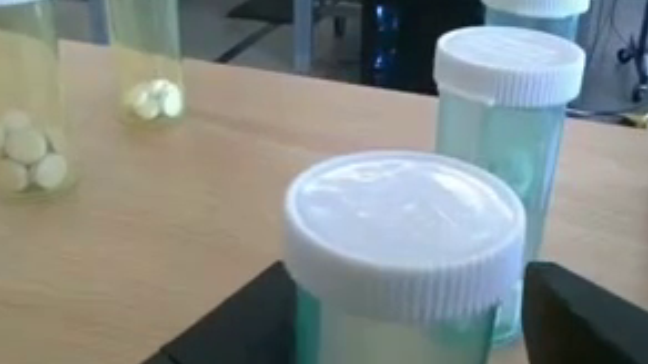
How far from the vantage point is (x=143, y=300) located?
0.161 meters

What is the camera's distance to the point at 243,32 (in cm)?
365.8

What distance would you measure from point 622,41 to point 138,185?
139.81 inches

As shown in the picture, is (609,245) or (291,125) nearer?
(609,245)

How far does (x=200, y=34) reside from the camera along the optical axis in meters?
3.618

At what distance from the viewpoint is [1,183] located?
0.671 feet

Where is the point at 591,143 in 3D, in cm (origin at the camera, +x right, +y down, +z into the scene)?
(8.9, -1.3, 23.5)

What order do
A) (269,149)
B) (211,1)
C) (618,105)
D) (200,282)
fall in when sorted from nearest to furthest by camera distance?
(200,282) < (269,149) < (618,105) < (211,1)

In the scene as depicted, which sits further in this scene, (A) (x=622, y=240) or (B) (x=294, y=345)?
(A) (x=622, y=240)

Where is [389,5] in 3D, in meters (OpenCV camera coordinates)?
(0.264, -0.709, 2.865)

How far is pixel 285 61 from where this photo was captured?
3297 millimetres

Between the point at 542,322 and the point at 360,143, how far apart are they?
0.143 meters

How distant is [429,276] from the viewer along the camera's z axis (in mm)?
83

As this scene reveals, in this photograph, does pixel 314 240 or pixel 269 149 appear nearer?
pixel 314 240

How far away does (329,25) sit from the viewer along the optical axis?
352.3cm

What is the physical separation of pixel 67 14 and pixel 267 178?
12.611 feet

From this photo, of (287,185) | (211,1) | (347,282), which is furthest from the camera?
(211,1)

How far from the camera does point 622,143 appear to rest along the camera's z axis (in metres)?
0.236

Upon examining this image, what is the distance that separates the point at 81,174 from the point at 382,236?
14.8 cm

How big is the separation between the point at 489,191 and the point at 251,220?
10.4 cm

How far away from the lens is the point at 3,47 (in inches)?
7.08

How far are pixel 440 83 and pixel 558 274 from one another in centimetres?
4.7

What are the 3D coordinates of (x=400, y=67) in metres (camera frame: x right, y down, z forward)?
(0.319, -0.474, 2.963)
